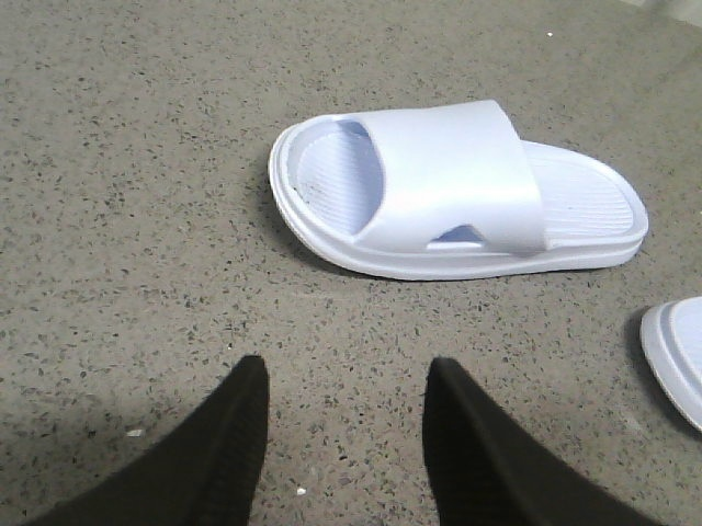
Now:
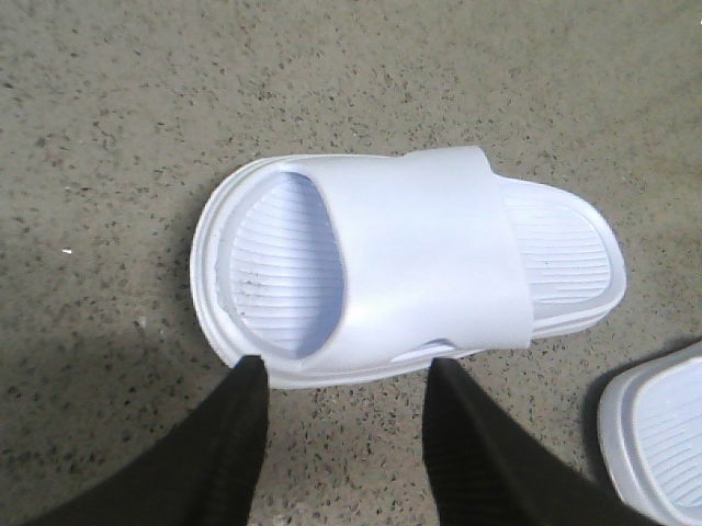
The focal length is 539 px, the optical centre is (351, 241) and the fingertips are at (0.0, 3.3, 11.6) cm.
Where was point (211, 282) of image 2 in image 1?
[283, 173]
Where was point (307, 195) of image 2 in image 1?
[353, 139]
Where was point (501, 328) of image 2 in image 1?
[520, 221]
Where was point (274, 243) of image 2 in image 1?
[330, 169]
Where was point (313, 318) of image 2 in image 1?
[361, 212]
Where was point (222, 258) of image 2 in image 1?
[291, 161]
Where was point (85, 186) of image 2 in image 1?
[193, 135]
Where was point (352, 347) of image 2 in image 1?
[392, 226]
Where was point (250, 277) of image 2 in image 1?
[313, 184]
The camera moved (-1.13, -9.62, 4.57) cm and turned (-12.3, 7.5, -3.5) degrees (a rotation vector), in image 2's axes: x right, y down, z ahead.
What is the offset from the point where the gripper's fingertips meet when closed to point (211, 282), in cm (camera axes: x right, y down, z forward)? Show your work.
In image 1: (283, 173)
Lens distortion: small
Corrected for the turn = (283, 173) rotated by (12.3, -7.5, 3.5) degrees = (212, 40)
Disparity in y = 40 - 282 = -242 px
Pixels from centre = 40 - 241 = -201 px
Depth = (focal length · move down - pixels from centre · move ahead) / disparity = (539 · (-9.62) - (-201) · 4.57) / (-242) = (-5185.18 - (-918.57)) / (-242) = -4266.61 / (-242) = 17.6 cm
Right of the camera = (x - centre x) · depth / focal length = (211 - 351) · 17.6 / 539 = -4.6 cm
Down from the camera = (y - centre y) · depth / focal length = (282 - 241) · 17.6 / 539 = 1.3 cm
Offset = (right, down, depth) - fingertips = (-4.6, 1.3, 17.6) - (0.0, 3.3, 11.6) = (-4.6, -2.0, 6.0) cm
Between the fingers? no
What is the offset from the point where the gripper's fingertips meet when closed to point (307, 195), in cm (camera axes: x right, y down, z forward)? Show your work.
In image 1: (353, 139)
Lens distortion: small
Corrected for the turn = (353, 139) rotated by (12.3, -7.5, 3.5) degrees = (290, 9)
Disparity in y = 9 - 195 = -186 px
Pixels from centre = 9 - 241 = -232 px
Depth = (focal length · move down - pixels from centre · move ahead) / disparity = (539 · (-9.62) - (-232) · 4.57) / (-186) = (-5185.18 - (-1060.24)) / (-186) = -4124.94 / (-186) = 22.2 cm
Right of the camera = (x - centre x) · depth / focal length = (307 - 351) · 22.2 / 539 = -1.8 cm
Down from the camera = (y - centre y) · depth / focal length = (195 - 241) · 22.2 / 539 = -1.9 cm
Offset = (right, down, depth) - fingertips = (-1.8, -1.9, 22.2) - (0.0, 3.3, 11.6) = (-1.8, -5.2, 10.6) cm
Between the fingers? no
